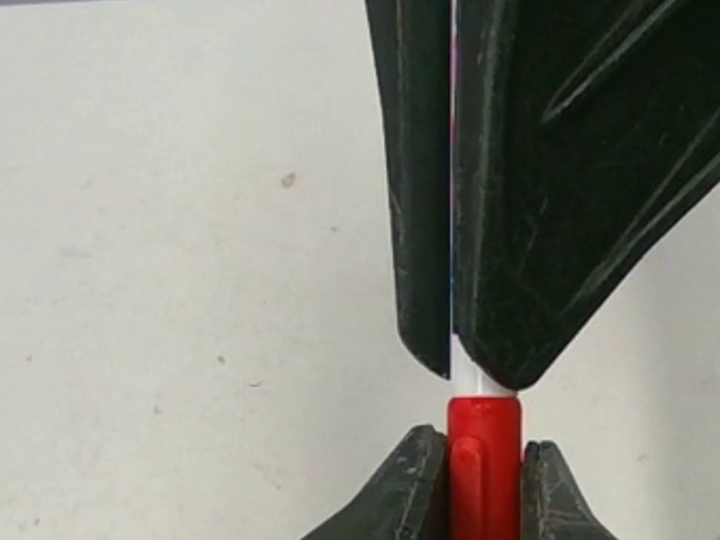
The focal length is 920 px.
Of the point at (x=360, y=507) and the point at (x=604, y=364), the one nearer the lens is the point at (x=360, y=507).
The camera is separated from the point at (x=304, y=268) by 0.581 m.
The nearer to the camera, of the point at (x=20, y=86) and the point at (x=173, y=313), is the point at (x=173, y=313).
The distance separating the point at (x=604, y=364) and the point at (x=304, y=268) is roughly 0.195 m.
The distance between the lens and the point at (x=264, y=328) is 0.564 m.
